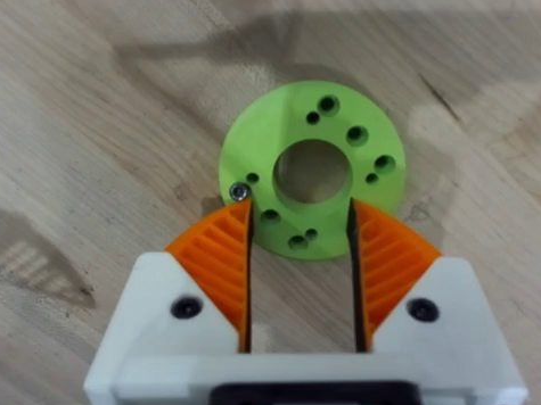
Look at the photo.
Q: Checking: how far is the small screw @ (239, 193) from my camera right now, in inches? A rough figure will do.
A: Close to 8 in.
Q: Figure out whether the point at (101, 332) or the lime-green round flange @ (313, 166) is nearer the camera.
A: The lime-green round flange @ (313, 166) sits closer.
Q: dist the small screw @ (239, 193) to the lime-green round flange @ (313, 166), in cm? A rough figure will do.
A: They're about 4 cm apart.
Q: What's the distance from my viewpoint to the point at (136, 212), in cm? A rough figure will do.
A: It's about 23 cm away.
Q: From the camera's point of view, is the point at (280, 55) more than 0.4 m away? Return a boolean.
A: false
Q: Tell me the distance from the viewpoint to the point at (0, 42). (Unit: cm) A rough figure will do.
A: Depth: 20 cm.
